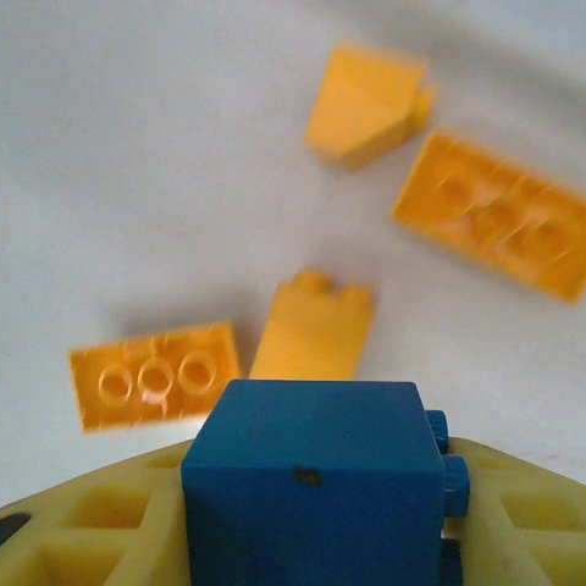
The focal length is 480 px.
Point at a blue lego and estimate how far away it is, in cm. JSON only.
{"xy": [314, 481], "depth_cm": 6.8}
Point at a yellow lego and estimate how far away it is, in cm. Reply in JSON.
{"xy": [490, 210], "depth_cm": 15.1}
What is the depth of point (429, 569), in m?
0.068
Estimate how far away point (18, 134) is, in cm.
19.9
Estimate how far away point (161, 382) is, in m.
0.173
